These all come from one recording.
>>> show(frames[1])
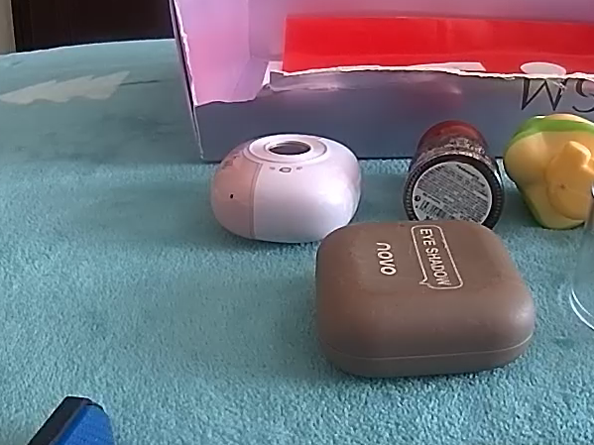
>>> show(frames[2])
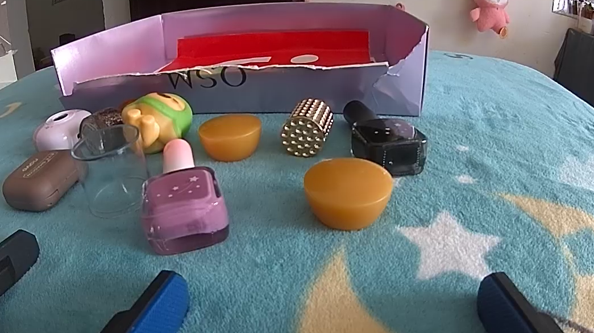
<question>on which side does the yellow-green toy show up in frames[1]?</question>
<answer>right</answer>
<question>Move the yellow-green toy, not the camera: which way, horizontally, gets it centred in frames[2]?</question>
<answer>right</answer>
